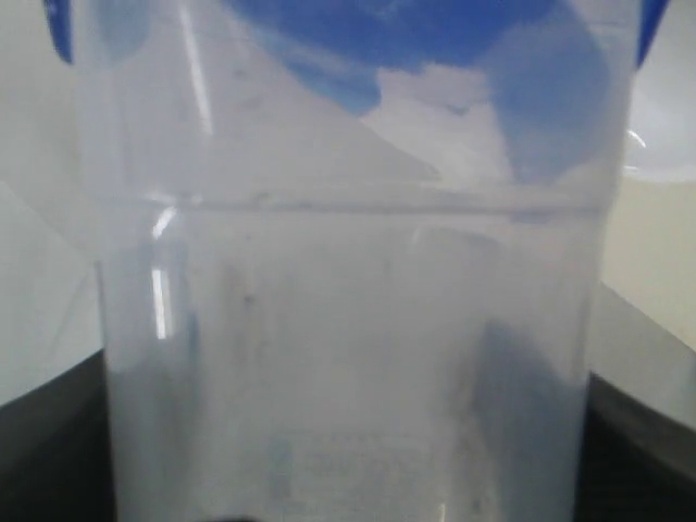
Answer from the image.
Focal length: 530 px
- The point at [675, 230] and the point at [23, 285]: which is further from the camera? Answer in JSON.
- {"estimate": "point at [23, 285]"}
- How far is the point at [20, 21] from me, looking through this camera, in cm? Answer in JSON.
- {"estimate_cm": 31.8}
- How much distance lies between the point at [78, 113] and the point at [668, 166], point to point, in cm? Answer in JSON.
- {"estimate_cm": 30.5}
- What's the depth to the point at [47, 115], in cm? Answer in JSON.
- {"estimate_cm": 31.4}
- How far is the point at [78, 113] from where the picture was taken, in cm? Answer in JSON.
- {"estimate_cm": 31.7}
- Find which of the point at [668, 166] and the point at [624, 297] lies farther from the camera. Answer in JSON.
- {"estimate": "point at [624, 297]"}
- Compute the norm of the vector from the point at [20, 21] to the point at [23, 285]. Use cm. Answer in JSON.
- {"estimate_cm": 15.6}
